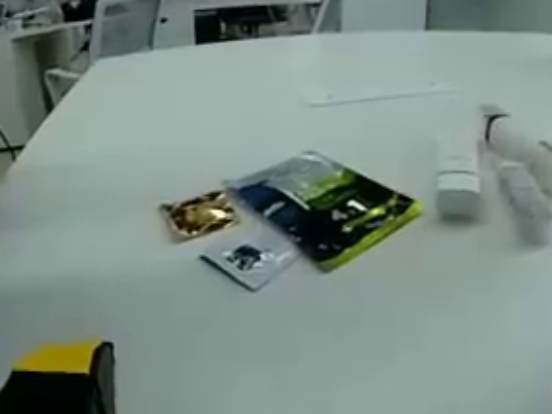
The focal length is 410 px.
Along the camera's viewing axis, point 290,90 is 676 millimeters out.
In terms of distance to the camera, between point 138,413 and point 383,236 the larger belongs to point 383,236.
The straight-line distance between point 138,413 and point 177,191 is 249 millimeters.
